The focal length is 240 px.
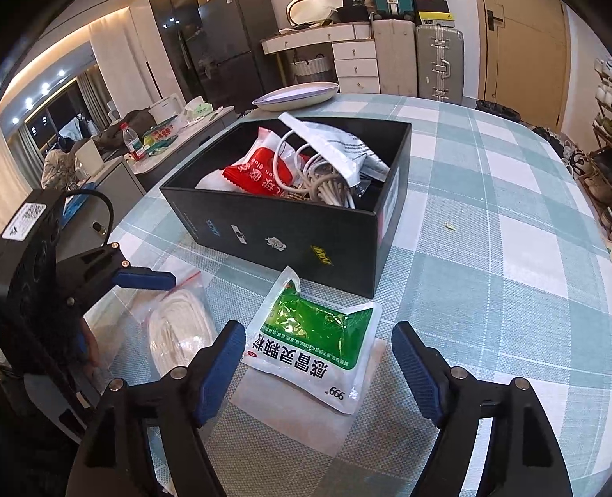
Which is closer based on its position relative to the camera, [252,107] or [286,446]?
[286,446]

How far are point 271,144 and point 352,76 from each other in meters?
1.91

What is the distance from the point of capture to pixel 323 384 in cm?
12.0

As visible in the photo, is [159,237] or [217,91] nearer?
[159,237]

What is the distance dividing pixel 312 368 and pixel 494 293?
136 mm

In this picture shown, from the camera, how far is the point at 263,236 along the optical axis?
151 millimetres

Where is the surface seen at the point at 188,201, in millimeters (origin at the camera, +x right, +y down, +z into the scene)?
(-88, -36, 162)

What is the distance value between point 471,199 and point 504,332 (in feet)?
0.45

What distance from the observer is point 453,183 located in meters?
0.21

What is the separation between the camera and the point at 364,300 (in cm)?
15.2

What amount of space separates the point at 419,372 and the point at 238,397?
10.9cm

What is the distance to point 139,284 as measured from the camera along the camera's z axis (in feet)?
0.54

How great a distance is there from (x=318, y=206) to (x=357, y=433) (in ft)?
0.40

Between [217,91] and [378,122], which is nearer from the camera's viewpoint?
[378,122]

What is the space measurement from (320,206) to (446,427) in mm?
99

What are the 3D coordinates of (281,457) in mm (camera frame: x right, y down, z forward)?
(-16, 116, 95)

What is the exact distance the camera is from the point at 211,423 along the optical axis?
0.372 feet

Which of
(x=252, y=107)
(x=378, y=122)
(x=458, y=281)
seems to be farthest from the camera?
(x=252, y=107)

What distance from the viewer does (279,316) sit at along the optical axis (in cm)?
14.5

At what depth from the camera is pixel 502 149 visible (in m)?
0.25

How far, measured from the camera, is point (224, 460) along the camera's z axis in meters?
0.10

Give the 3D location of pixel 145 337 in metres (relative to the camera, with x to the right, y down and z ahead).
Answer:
(-0.142, 0.075, 0.165)

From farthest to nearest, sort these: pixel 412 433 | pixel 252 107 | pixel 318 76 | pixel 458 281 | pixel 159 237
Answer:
1. pixel 252 107
2. pixel 318 76
3. pixel 159 237
4. pixel 458 281
5. pixel 412 433
